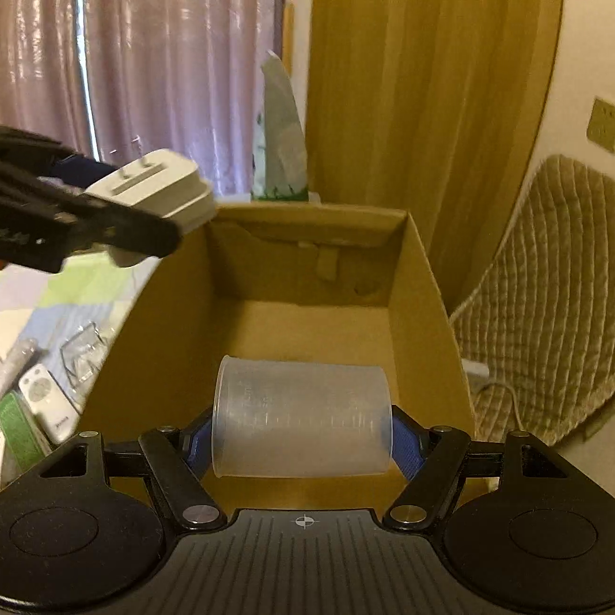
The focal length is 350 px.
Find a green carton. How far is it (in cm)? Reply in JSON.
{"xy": [19, 431], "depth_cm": 21.8}
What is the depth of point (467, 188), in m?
0.665
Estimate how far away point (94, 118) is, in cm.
109.5
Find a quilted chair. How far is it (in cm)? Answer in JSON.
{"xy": [580, 303], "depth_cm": 45.4}
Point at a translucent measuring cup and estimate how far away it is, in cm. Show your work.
Location: (303, 417)
Edge pixels: (213, 416), (391, 419)
Size in pixels = √((391 − 213)² + (419 − 416)²) = 178 px
Actual size ≈ 6.4 cm
Depth = focal length × actual size ÷ size in pixels = 350 × 6.4 ÷ 178 = 12.6 cm
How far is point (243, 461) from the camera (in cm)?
11.8
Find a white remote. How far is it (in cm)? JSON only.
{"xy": [45, 402], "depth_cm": 28.6}
